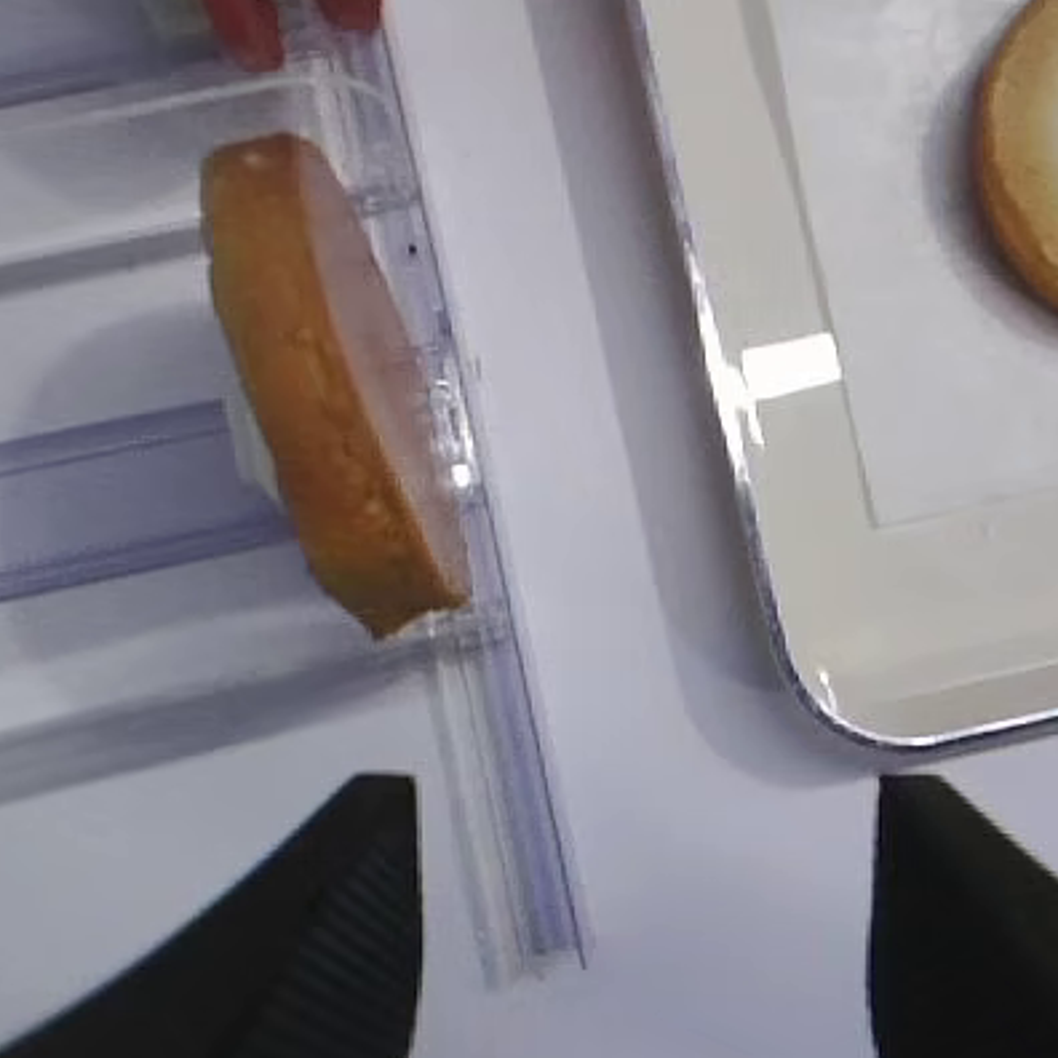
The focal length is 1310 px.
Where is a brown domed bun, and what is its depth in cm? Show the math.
Pixel: (335, 428)
Opposite edges: (246, 143), (416, 619)
Size in pixels = √((416 - 246)² + (619 - 143)²) = 505 px
Real size ≈ 8.7 cm
Distance = focal length × real size / size in pixels = 1310 × 8.7 / 505 = 22.6 cm
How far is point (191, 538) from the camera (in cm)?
30.3
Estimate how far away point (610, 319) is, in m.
0.310
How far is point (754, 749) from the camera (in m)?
0.307
